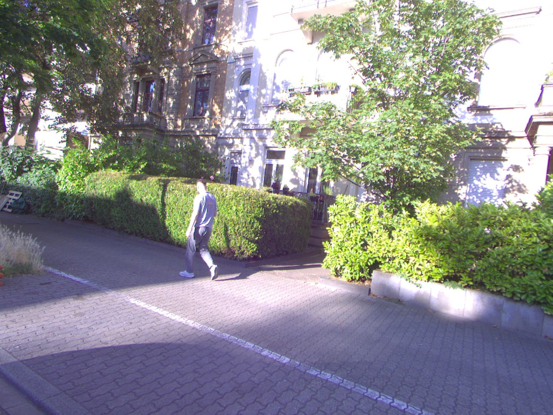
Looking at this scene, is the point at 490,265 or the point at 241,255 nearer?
the point at 490,265

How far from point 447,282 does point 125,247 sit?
7.24 m

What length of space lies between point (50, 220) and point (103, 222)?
3063 millimetres

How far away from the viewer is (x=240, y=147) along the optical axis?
17.4 meters

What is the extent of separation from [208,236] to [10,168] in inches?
430

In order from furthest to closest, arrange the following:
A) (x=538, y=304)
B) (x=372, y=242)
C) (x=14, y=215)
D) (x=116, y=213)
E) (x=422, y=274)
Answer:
(x=14, y=215) > (x=116, y=213) > (x=372, y=242) > (x=422, y=274) > (x=538, y=304)

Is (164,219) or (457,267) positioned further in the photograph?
(164,219)

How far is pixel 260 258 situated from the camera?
8.13m

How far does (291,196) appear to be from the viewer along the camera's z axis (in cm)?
987

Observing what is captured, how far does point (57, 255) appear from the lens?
6.92 meters

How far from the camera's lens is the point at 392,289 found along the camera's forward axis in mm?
6110

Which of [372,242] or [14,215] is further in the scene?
[14,215]

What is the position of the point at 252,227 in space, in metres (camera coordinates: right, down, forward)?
(-0.53, 0.42, 7.65)

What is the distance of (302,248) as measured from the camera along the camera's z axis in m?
10.1

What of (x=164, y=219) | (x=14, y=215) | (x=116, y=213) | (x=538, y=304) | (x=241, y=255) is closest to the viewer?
(x=538, y=304)

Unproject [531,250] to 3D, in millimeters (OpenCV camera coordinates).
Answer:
(3740, 615, 5036)

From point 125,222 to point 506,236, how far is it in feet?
29.4

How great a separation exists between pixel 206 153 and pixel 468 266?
40.1 ft

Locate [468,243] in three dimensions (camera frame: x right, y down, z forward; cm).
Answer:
(303, 54, 540)

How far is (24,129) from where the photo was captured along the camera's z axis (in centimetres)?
1761

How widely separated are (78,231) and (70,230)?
23 cm

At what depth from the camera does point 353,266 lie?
6.41m

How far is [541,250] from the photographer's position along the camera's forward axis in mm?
4943
